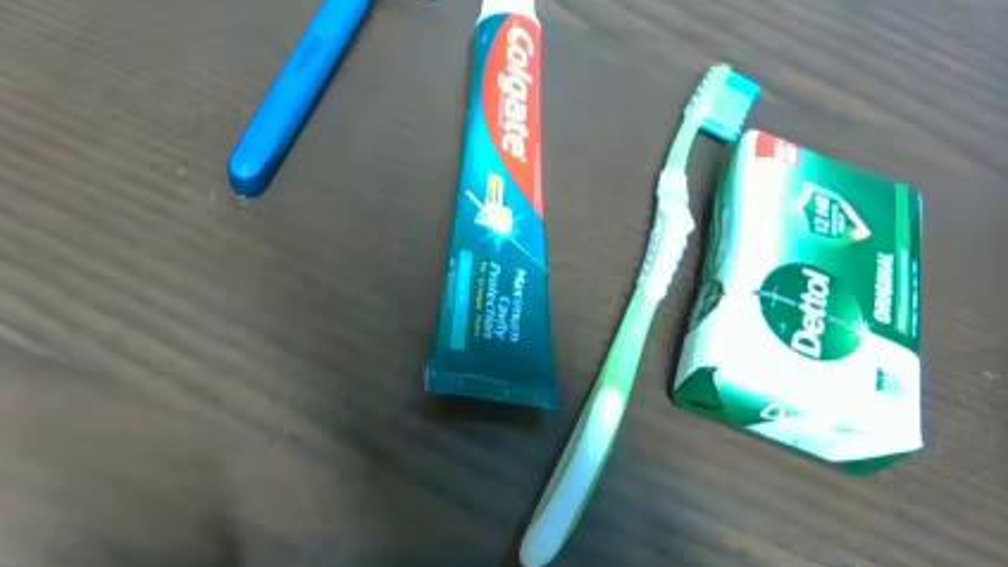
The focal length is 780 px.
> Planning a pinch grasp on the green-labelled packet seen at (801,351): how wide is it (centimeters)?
5 centimeters
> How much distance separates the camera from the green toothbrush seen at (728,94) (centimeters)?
25 centimeters
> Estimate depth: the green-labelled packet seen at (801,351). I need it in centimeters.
19 centimeters
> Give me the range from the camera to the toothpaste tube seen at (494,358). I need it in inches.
8 inches
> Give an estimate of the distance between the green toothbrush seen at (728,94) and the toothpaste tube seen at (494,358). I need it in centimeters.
13 centimeters
